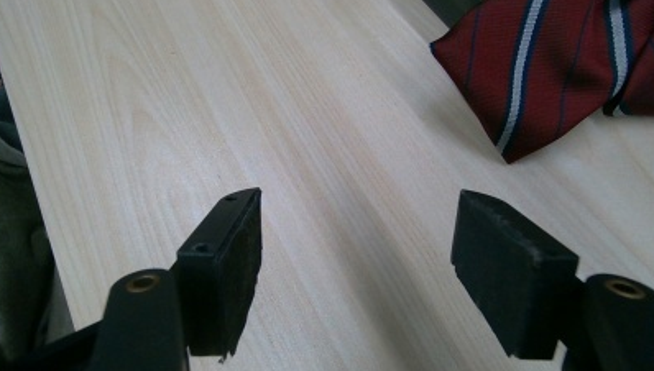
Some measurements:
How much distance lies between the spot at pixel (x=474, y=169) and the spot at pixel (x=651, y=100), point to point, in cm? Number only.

7.0

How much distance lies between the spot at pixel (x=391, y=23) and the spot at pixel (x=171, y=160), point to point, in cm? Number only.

13.3

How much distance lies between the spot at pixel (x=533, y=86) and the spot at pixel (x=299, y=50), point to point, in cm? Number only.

11.1

